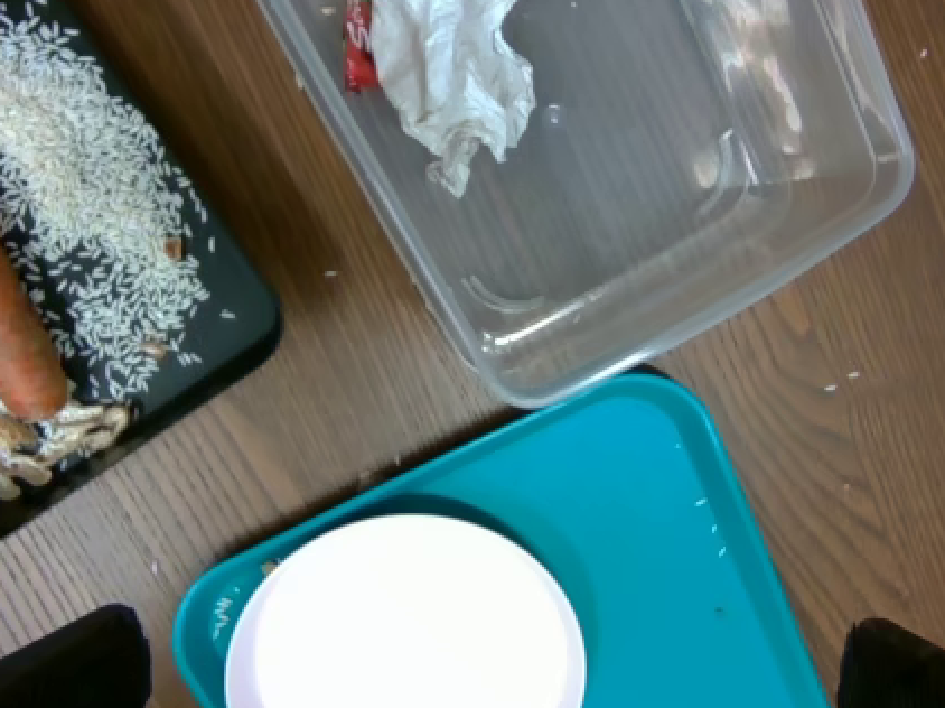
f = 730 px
the carrot seen at [14, 341] horizontal side vs hand: left
the red wrapper seen at [363, 81] horizontal side vs hand: left
the red wrapper seen at [363, 81] ahead of fingertips along the gripper's pointing direction: 27.8 cm
forward gap from the jaw tips along the gripper's axis to the carrot seen at [14, 341]: 21.8 cm
